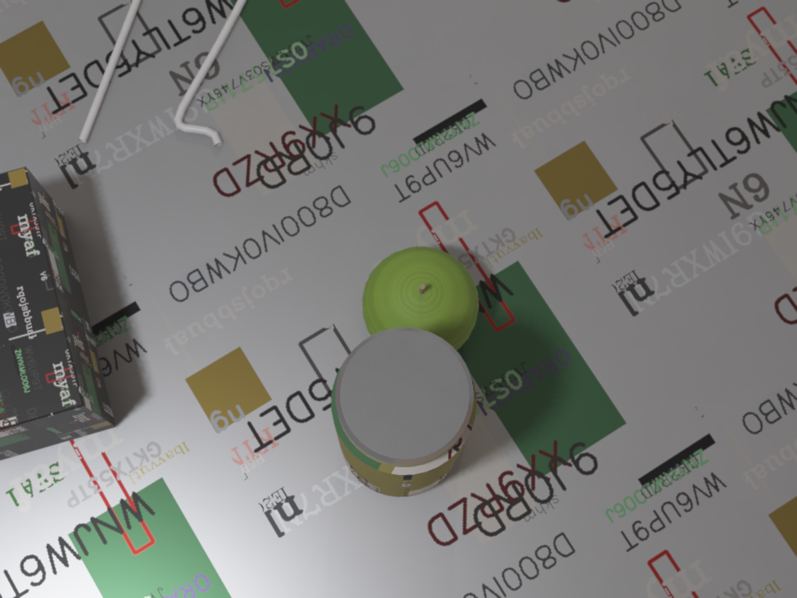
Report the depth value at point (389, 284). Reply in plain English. Point (389, 284) appears at a camera distance of 62.9 cm.
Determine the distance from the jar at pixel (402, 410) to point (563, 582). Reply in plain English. The real-world distance between the jar at pixel (402, 410) and point (563, 582) is approximately 17.7 cm.
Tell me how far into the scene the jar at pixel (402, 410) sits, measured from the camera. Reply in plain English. From where the picture was taken, the jar at pixel (402, 410) is about 52.4 cm away.
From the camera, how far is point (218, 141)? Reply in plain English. From the look of it, point (218, 141) is 69.5 cm from the camera.
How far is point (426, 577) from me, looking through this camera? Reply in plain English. From the viewpoint of this photo, point (426, 577) is 64.6 cm away.
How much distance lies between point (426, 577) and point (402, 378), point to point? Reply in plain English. The estimated distance from point (402, 378) to point (426, 577) is 16.1 cm.
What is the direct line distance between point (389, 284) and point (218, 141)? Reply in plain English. Between point (389, 284) and point (218, 141), the distance is 14.0 cm.
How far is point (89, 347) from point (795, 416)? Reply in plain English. The 3D distance between point (89, 347) and point (795, 416) comes to 36.9 cm.
